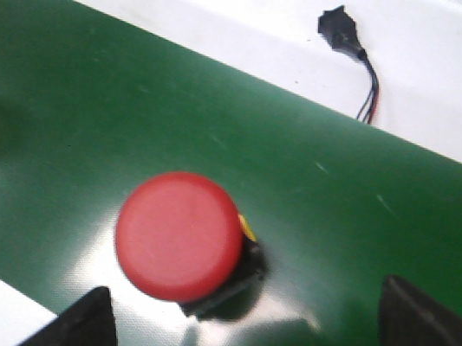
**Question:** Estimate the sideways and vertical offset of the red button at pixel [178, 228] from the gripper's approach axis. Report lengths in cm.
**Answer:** 2 left; 2 up

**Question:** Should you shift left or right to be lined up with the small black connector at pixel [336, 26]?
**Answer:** right

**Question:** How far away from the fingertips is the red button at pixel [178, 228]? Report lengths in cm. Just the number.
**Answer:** 3

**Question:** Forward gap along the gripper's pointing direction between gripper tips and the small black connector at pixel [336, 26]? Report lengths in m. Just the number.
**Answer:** 0.22

